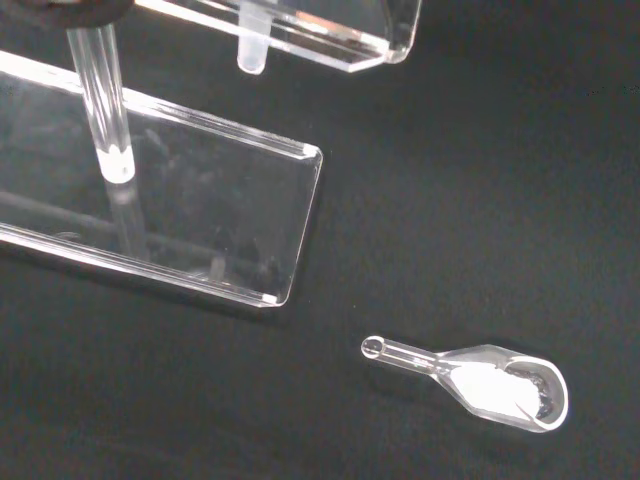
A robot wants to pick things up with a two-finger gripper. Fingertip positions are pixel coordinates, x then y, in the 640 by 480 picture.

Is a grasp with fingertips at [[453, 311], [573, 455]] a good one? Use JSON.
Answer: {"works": true}

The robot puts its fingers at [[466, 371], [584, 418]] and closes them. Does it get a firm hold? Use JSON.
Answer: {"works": false, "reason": "finger_hits_object"}

